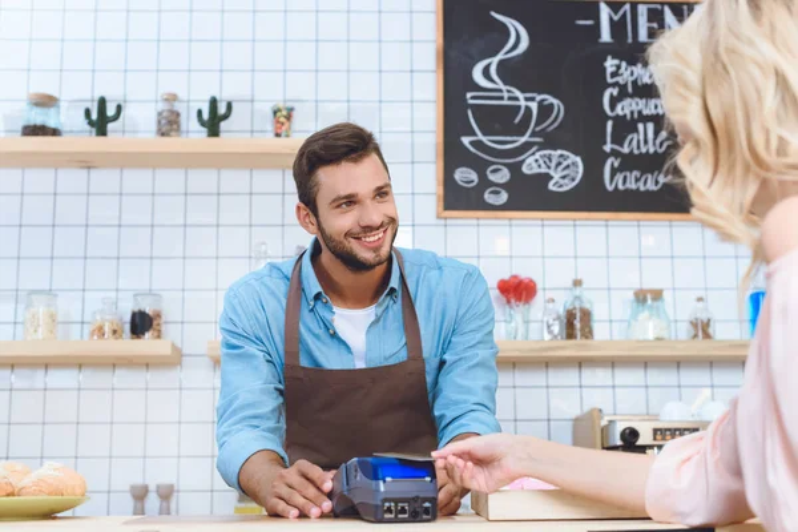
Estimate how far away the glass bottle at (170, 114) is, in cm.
366.2
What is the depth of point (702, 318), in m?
3.701
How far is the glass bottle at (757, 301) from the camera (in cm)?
361.3
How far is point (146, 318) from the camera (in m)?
3.572
